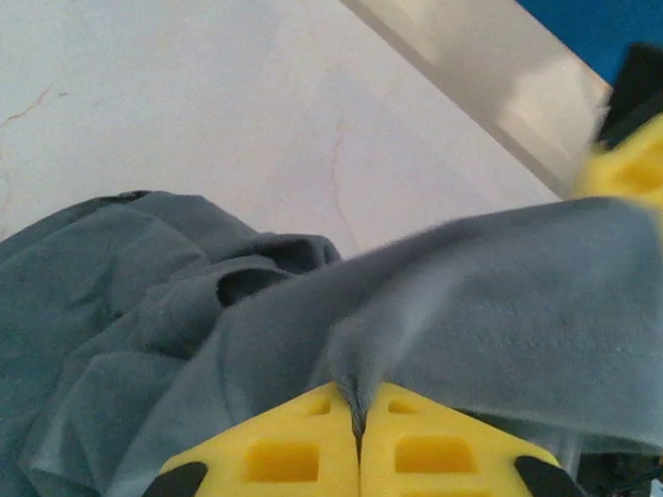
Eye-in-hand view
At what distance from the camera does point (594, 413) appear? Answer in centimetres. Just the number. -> 9.8
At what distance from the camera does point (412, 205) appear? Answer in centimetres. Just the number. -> 49.1
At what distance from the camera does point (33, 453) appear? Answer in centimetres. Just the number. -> 22.7
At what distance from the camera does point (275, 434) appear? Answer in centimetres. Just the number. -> 7.4
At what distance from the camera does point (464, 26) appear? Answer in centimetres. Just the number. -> 63.3
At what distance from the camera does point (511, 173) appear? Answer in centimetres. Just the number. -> 60.8
